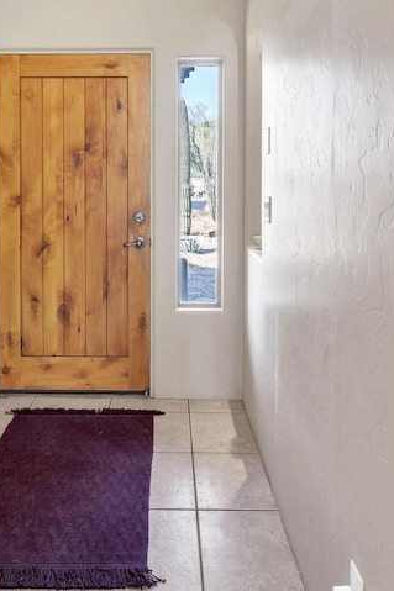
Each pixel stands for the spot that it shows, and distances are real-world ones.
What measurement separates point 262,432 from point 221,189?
4.56ft

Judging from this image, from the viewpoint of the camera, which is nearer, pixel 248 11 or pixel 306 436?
pixel 306 436

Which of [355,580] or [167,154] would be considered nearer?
[355,580]

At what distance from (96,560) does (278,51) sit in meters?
1.84

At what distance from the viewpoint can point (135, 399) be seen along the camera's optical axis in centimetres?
385

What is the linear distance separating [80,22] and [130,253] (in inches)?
51.7

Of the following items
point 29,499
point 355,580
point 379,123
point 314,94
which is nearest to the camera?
point 379,123

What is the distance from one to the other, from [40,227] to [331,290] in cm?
238

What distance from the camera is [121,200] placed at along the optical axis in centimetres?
372

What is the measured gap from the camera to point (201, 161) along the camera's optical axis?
3.75 m

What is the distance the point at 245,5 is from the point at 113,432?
231cm

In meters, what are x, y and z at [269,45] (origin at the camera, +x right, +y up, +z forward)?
(0.29, 1.00, 2.62)

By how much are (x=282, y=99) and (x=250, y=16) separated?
1.14 metres

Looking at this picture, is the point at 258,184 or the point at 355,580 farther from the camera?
the point at 258,184

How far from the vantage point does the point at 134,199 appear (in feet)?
12.2

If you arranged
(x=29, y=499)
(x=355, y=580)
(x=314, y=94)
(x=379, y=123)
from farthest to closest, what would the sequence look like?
(x=29, y=499)
(x=314, y=94)
(x=355, y=580)
(x=379, y=123)

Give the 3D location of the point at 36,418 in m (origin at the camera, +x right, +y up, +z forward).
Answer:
(-0.83, -0.63, 3.50)

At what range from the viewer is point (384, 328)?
51.8 inches

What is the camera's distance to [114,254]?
3.77 meters

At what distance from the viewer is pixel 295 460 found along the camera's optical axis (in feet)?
7.28

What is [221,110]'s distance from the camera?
3.68 meters

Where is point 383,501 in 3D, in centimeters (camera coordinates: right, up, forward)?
(34, -38, 135)

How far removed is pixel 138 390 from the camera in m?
3.92
